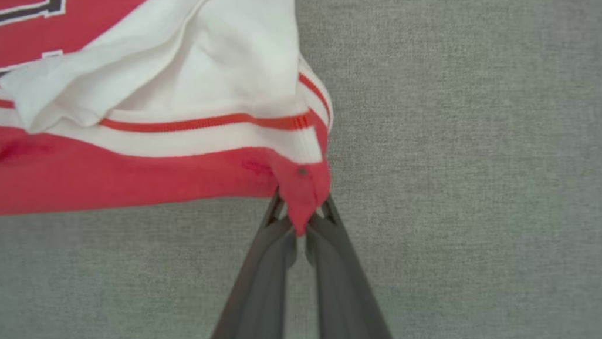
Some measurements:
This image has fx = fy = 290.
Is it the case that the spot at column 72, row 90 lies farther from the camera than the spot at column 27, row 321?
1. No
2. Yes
1
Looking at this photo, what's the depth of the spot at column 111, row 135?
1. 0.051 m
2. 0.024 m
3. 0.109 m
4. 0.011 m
3
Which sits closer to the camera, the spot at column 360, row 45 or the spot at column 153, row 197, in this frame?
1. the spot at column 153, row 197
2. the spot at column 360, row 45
1
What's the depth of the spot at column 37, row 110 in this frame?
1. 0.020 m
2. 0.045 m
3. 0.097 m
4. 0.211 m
3
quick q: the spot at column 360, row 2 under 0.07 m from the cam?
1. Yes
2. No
2
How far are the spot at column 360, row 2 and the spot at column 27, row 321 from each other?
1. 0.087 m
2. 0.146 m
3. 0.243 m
3
